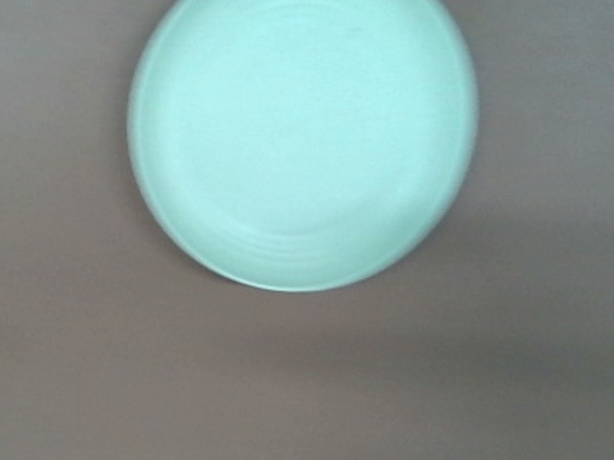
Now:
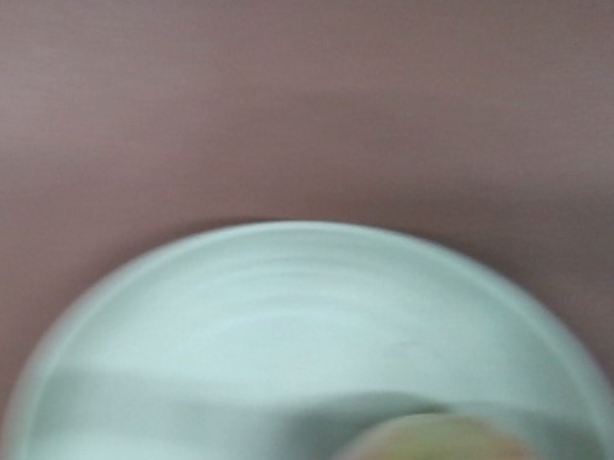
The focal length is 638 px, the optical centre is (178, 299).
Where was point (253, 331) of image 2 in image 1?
[273, 24]
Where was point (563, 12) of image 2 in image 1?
out of view
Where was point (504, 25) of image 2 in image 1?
out of view
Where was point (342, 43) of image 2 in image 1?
out of view
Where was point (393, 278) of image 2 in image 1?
out of view
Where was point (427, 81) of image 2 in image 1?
out of view
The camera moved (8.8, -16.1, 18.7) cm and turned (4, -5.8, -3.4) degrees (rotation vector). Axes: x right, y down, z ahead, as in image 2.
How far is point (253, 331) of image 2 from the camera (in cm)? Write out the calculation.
Match in image 1: (273, 24)
Lens distortion: small
With the camera's turn undone = (273, 24) rotated by (-4, 5.8, 3.4) degrees = (352, 78)
Shift in y = 78 - 331 = -253 px
Pixels from centre = 78 - 299 = -221 px
Depth = (focal length * move down - pixels from centre * move ahead) / shift = (638 * (-16.1) - (-221) * 18.7) / (-253) = (-10271.8 - (-4132.7)) / (-253) = -6139.1 / (-253) = 24.3 cm
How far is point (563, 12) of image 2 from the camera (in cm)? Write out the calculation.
Match in image 1: out of view, so can't triangulate
Depth by eye ≈ 20.4 cm
